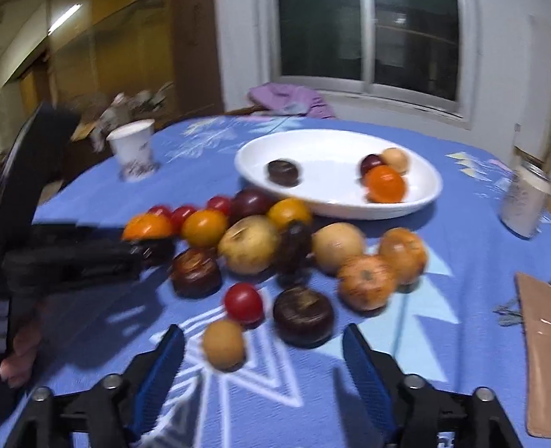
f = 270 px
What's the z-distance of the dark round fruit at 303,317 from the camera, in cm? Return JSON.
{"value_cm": 15}

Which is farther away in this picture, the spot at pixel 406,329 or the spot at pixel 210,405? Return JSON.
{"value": "spot at pixel 406,329"}

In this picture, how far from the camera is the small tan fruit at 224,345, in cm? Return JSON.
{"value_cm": 13}

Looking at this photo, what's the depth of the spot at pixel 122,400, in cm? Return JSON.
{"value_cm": 6}

